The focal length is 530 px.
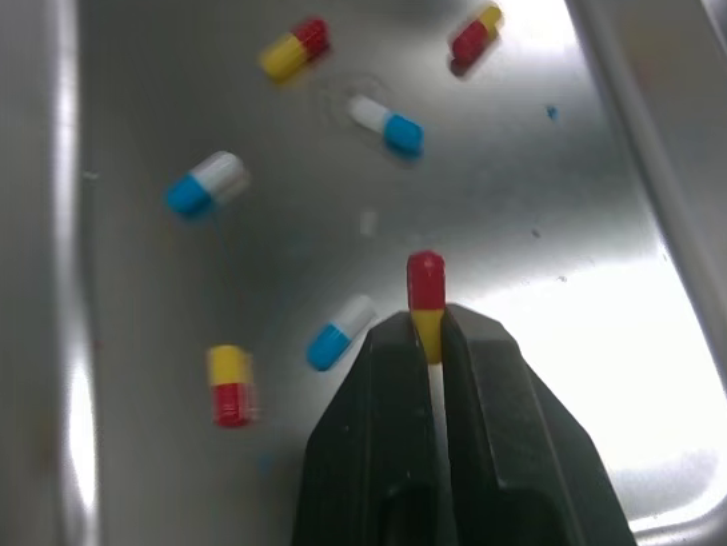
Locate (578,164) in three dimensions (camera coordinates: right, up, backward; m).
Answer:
(0.054, 0.027, -0.130)

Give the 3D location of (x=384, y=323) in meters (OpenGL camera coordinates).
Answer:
(0.004, -0.009, -0.091)

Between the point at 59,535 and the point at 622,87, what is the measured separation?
174 millimetres

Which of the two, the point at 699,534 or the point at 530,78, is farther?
the point at 530,78

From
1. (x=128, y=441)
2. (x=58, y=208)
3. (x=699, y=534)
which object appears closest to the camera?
(x=699, y=534)

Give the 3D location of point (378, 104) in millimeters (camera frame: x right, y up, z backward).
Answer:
(4, 46, -143)

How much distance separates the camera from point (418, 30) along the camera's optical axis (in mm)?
150

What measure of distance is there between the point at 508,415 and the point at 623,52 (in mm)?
112

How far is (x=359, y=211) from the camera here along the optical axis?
136 millimetres

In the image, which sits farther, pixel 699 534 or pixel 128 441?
pixel 128 441

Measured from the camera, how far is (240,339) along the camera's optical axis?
130 millimetres

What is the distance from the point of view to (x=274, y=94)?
15.1 centimetres

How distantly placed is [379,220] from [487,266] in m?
0.030

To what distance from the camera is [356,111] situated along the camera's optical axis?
14.5cm

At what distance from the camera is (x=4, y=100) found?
0.152m

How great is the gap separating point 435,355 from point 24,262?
11.3 centimetres

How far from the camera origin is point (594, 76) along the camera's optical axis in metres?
0.136

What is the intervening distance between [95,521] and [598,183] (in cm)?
14.5

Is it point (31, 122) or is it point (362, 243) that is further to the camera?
point (31, 122)

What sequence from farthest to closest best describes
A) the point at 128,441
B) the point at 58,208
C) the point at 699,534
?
the point at 58,208 → the point at 128,441 → the point at 699,534

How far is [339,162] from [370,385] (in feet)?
0.271

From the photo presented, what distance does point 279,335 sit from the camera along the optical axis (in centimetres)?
12.9

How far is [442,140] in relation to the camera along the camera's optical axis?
13.8cm
